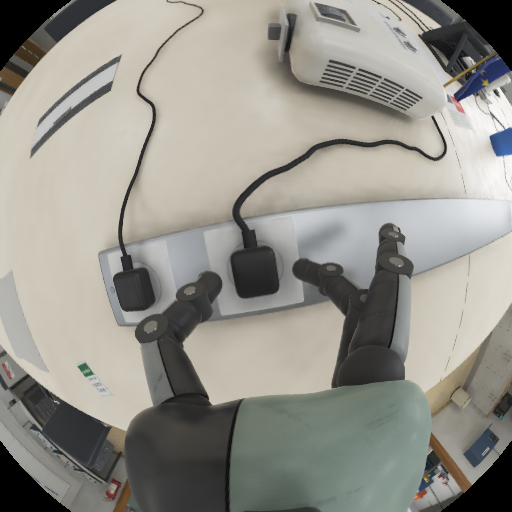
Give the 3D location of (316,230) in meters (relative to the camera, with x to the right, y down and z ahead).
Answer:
(0.055, -0.023, 0.166)

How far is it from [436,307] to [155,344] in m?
0.368

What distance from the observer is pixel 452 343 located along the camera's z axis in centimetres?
21.7

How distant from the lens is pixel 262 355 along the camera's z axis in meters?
0.204

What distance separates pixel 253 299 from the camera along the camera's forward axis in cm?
17.3

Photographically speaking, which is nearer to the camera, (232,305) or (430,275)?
(232,305)

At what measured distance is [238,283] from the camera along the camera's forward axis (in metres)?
0.145

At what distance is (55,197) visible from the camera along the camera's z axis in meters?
0.173

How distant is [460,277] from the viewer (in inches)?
7.80

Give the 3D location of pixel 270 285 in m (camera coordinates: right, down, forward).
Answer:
(0.011, 0.023, 0.145)

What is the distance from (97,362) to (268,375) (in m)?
0.289

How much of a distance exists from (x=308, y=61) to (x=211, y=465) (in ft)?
0.808

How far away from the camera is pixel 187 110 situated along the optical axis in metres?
0.166

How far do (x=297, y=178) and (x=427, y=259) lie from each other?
0.194 metres

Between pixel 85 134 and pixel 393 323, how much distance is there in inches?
15.02

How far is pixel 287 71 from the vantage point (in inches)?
6.28

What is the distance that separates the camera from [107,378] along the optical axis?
0.213 metres

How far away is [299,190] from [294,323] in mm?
142

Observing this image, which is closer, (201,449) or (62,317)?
(201,449)

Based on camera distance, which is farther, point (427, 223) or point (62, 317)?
point (62, 317)

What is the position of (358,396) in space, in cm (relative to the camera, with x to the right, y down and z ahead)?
(2.0, 2.7, 2.6)

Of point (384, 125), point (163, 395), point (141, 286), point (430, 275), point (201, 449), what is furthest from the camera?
point (430, 275)

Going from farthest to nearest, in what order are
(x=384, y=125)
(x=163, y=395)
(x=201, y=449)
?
(x=384, y=125) > (x=163, y=395) > (x=201, y=449)
